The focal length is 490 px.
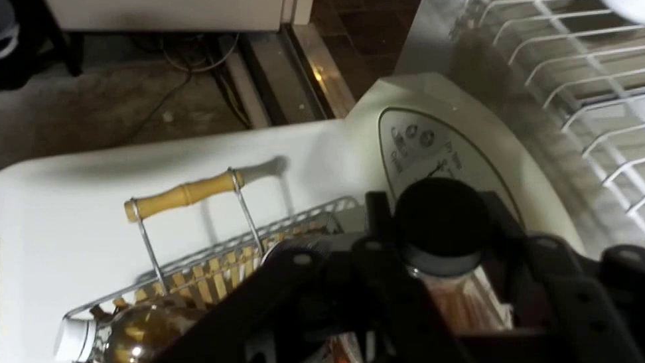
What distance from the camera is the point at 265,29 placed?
80.15 inches

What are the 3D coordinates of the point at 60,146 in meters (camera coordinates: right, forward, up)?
(-0.947, 1.813, 0.129)

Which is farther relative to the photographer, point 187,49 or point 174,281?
point 187,49

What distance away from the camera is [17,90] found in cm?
192.8

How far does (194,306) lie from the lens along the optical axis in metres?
0.43

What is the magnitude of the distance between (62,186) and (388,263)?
0.56 meters

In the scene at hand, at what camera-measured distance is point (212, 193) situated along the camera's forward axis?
1.483 ft

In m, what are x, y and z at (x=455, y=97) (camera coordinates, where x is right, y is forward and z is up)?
(0.163, 0.587, 0.103)

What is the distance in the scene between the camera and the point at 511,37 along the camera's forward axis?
0.39 meters

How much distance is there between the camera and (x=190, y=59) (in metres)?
2.11

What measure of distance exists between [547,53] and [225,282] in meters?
0.35

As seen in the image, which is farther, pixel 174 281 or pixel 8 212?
pixel 8 212

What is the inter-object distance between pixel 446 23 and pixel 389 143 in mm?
417

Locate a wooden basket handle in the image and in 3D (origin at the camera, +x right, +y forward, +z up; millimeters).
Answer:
(184,196), at (-120, 431, -12)

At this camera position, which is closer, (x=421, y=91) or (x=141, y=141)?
(x=421, y=91)

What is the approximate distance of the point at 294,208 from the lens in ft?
2.01

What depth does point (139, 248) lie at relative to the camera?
1.794 ft

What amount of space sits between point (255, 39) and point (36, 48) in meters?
0.85
